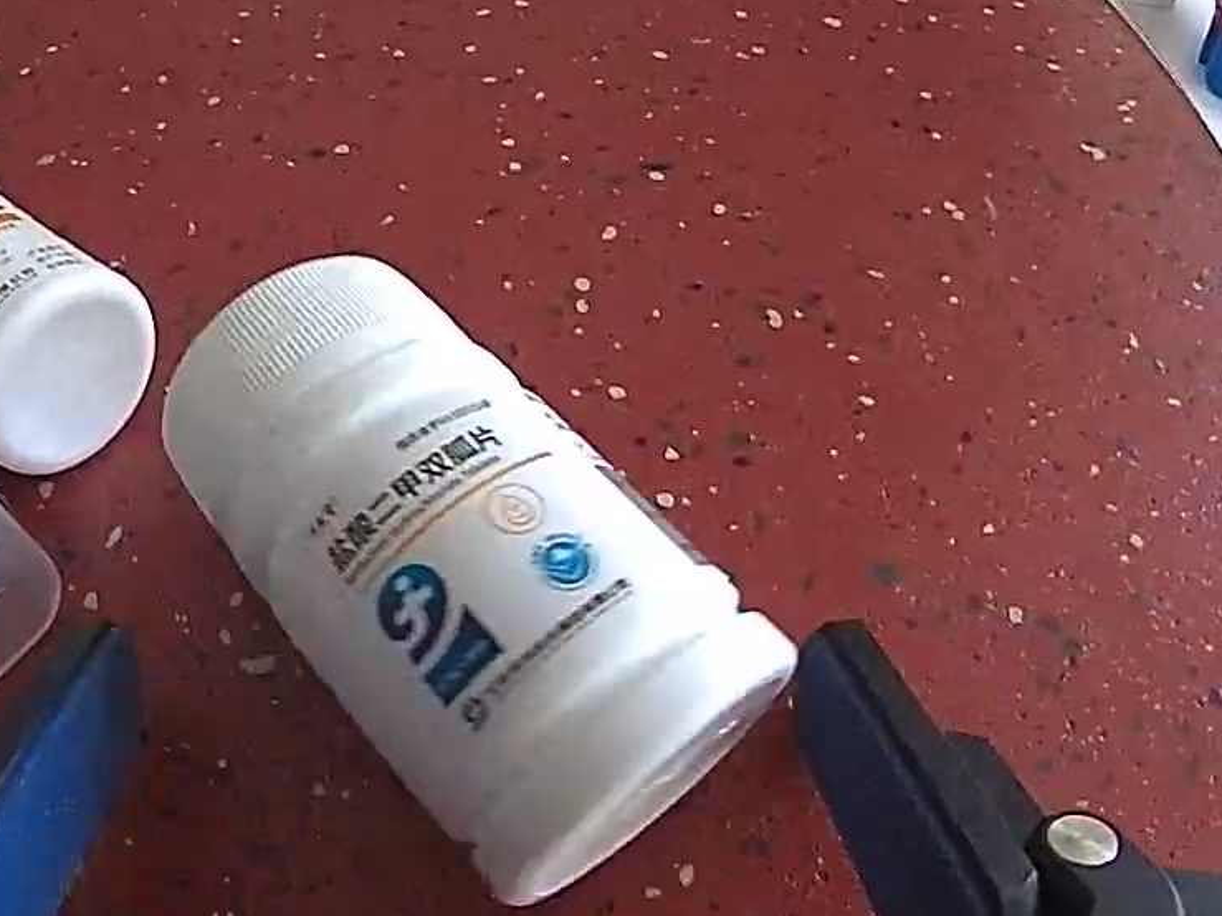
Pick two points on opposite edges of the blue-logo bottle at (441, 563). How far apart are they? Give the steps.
Physical size ≈ 3.8 cm
Edge pixels: (313, 670), (587, 443)
Size in pixels = √((587 - 313)² + (670 - 443)²) = 356 px
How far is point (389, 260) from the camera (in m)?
0.172
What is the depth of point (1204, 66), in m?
1.092
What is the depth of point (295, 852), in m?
0.114
